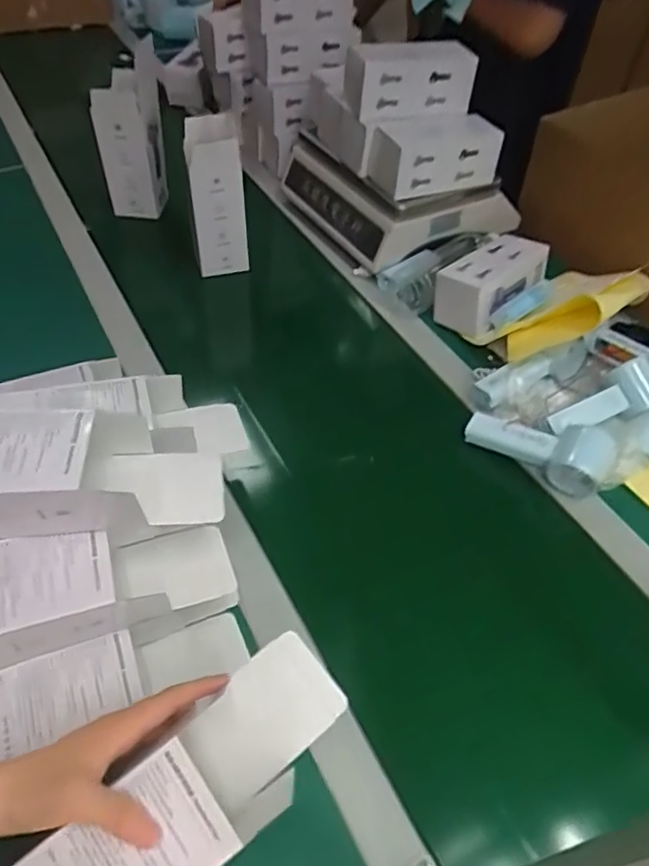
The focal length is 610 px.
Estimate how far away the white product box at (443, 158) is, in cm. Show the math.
Edges: (367, 167), (503, 142)
Physical size: about 19.5 cm
Size in the image = sqrt((503 - 367)^2 + (167 - 142)^2) = 138 px
Depth = focal length * physical size / size in the image = 610 * 19.5 / 138 = 86.2 cm
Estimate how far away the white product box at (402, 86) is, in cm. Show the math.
Edges: (343, 83), (475, 78)
Physical size: about 18.4 cm
Size in the image = sqrt((475 - 343)^2 + (83 - 78)^2) = 132 px
Depth = focal length * physical size / size in the image = 610 * 18.4 / 132 = 85.0 cm
